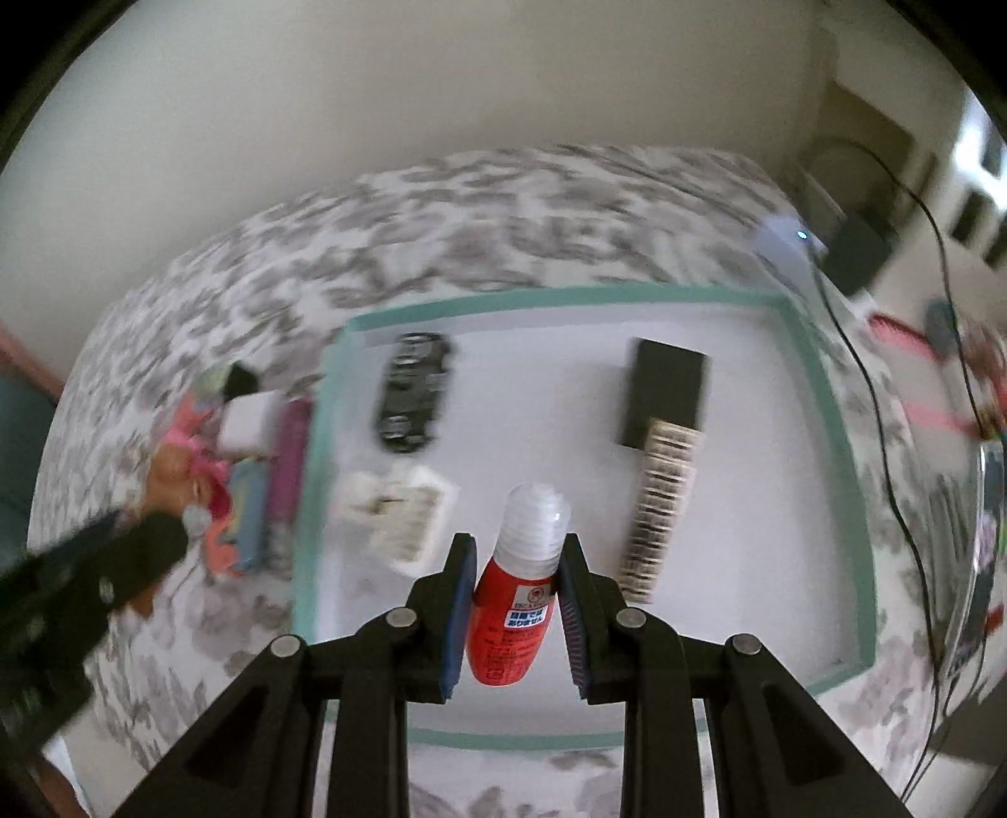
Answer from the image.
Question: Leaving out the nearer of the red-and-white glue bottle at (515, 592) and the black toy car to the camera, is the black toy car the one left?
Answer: Yes.

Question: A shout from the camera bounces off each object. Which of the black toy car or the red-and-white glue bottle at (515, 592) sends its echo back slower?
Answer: The black toy car.

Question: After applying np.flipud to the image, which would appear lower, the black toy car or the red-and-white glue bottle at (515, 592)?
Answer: The black toy car.

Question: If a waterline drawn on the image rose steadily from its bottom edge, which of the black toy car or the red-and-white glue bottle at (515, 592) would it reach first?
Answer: The red-and-white glue bottle.

